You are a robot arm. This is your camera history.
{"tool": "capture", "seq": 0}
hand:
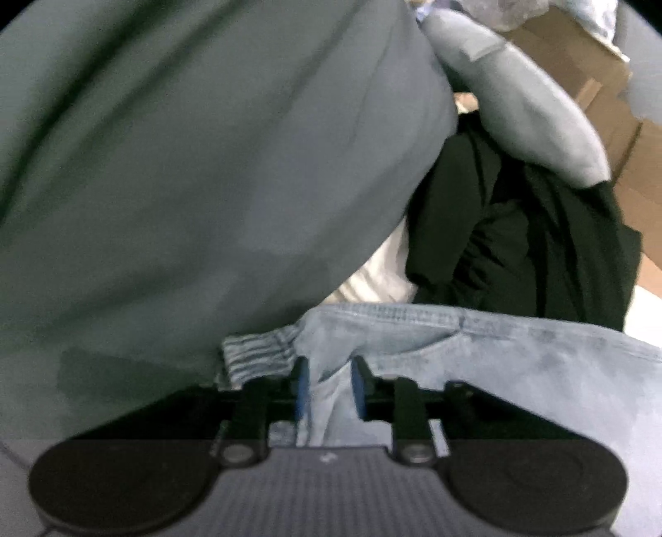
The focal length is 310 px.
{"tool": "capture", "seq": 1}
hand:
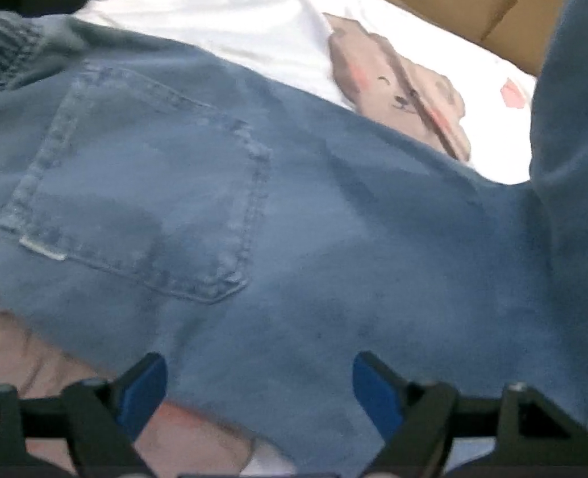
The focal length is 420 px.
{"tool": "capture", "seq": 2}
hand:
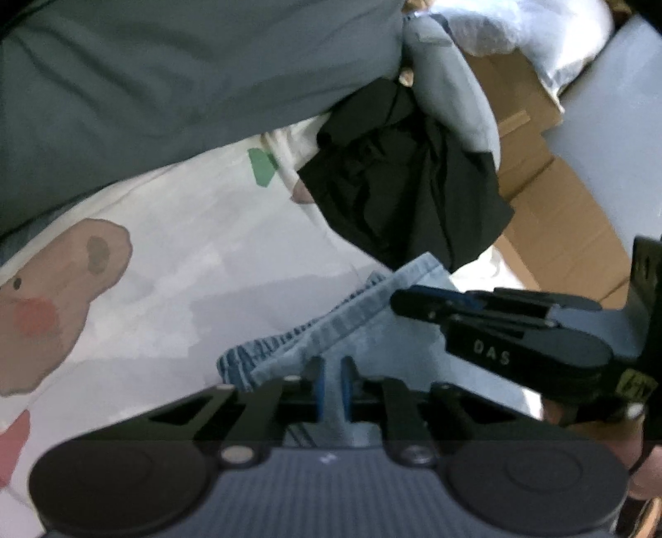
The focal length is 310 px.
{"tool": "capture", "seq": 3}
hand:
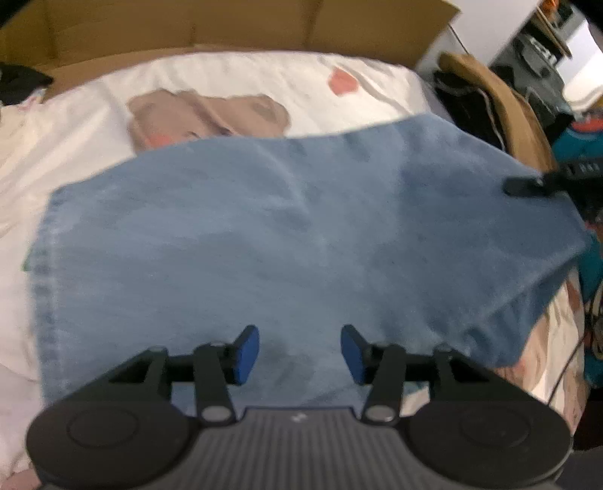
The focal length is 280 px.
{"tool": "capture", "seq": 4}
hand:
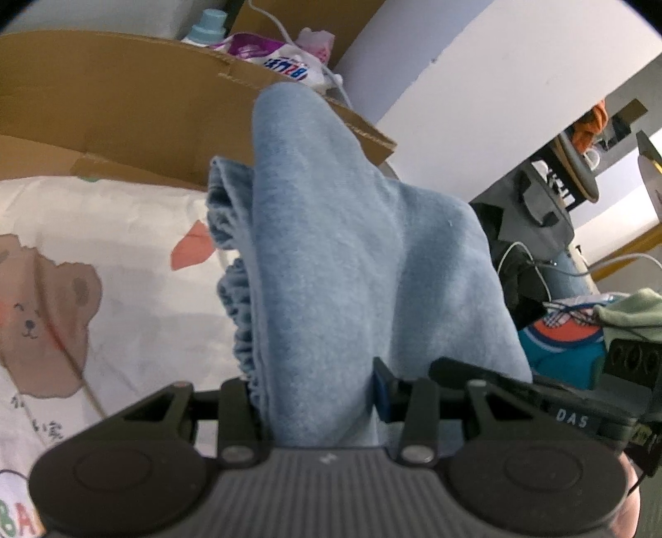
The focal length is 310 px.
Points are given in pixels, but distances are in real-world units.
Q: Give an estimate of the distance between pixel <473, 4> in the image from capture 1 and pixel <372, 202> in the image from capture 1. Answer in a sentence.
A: Pixel <473, 4> in the image from capture 1 and pixel <372, 202> in the image from capture 1 are 506 mm apart.
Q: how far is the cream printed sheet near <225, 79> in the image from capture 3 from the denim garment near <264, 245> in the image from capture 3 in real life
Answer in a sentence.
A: From the denim garment near <264, 245> in the image from capture 3 to the cream printed sheet near <225, 79> in the image from capture 3 it is 263 mm.
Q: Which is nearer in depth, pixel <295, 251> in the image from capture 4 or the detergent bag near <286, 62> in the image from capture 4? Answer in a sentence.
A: Of pixel <295, 251> in the image from capture 4 and the detergent bag near <286, 62> in the image from capture 4, the shallower in depth is pixel <295, 251> in the image from capture 4.
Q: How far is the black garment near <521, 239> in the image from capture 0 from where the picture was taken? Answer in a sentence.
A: The distance from the camera to the black garment near <521, 239> in the image from capture 0 is 214 mm.
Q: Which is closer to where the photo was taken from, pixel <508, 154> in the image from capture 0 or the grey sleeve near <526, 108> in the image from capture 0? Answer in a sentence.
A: In the depth comparison of pixel <508, 154> in the image from capture 0 and the grey sleeve near <526, 108> in the image from capture 0, the closer one is the grey sleeve near <526, 108> in the image from capture 0.
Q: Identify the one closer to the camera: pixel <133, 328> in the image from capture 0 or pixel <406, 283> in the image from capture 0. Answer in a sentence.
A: Depth-wise, of pixel <133, 328> in the image from capture 0 and pixel <406, 283> in the image from capture 0, the nearer is pixel <133, 328> in the image from capture 0.
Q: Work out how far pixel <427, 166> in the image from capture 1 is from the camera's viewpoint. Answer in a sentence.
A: The depth of pixel <427, 166> in the image from capture 1 is 326 mm.
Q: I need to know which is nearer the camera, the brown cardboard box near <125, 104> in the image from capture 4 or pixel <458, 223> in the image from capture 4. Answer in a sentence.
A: Between the brown cardboard box near <125, 104> in the image from capture 4 and pixel <458, 223> in the image from capture 4, the one more in the foreground is pixel <458, 223> in the image from capture 4.
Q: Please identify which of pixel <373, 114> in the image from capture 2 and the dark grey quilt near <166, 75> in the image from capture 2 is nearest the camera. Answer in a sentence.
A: Looking at pixel <373, 114> in the image from capture 2 and the dark grey quilt near <166, 75> in the image from capture 2, the camera sits closer to the dark grey quilt near <166, 75> in the image from capture 2.
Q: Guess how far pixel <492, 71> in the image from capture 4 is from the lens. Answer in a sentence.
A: Looking through the camera, pixel <492, 71> in the image from capture 4 is about 255 mm away.
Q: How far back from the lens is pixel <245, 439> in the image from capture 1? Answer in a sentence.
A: The camera is separated from pixel <245, 439> in the image from capture 1 by 218 mm.
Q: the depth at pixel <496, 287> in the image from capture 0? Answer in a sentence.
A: The distance between the lens and pixel <496, 287> in the image from capture 0 is 213 mm.
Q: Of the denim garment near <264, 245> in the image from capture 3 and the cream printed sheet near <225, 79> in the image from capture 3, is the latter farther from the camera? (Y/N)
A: Y
